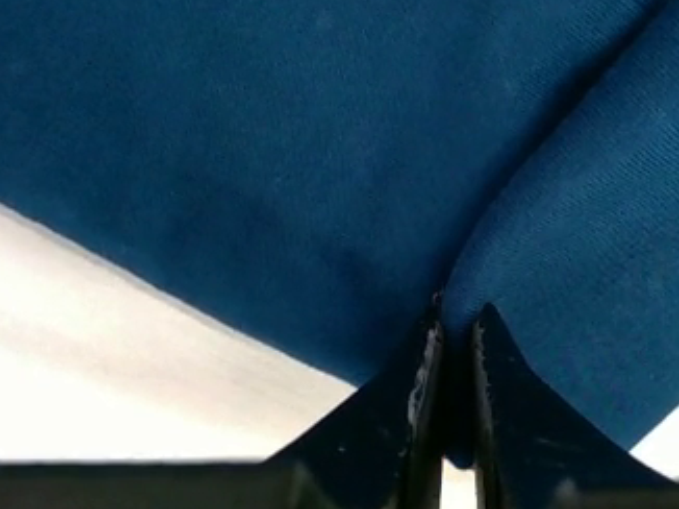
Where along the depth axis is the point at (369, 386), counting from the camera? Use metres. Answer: 0.106 metres
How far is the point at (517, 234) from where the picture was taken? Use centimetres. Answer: 13.5 centimetres
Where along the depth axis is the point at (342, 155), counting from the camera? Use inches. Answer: 5.6 inches
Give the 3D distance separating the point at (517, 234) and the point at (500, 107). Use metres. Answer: 0.022 metres
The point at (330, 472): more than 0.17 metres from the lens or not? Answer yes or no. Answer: No
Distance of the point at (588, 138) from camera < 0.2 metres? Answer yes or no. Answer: Yes
